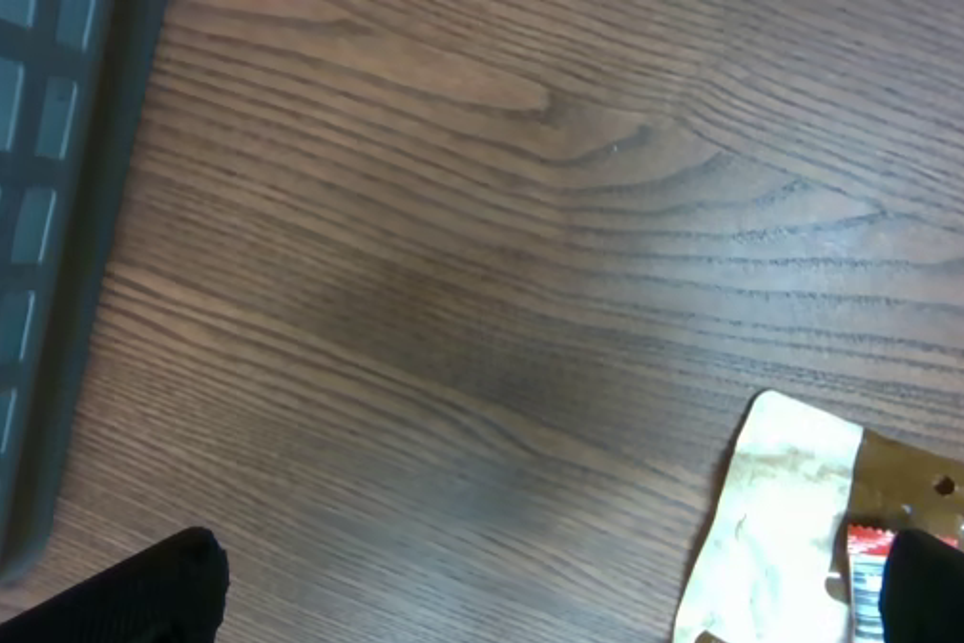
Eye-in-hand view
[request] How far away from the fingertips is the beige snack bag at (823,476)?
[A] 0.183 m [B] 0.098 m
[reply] [A]
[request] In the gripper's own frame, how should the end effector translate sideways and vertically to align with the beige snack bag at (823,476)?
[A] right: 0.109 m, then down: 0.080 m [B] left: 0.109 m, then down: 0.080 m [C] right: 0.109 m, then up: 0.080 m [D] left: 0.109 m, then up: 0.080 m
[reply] [A]
